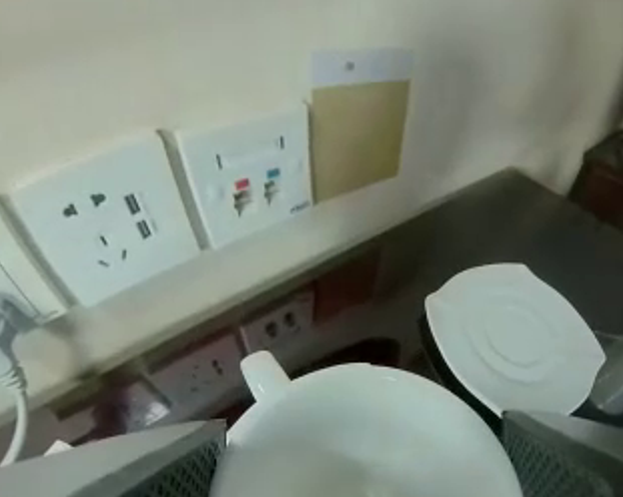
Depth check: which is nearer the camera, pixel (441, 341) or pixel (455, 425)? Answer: pixel (455, 425)
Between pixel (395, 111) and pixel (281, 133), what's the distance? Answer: 0.114 m
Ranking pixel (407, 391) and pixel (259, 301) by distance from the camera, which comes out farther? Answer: pixel (259, 301)
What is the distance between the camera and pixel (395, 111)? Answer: 0.250 m
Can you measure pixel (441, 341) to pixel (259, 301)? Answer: 0.152 m
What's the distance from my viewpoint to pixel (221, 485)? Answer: 0.062 m
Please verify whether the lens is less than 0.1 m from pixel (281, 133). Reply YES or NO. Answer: NO
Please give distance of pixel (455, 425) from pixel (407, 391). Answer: 0.018 m
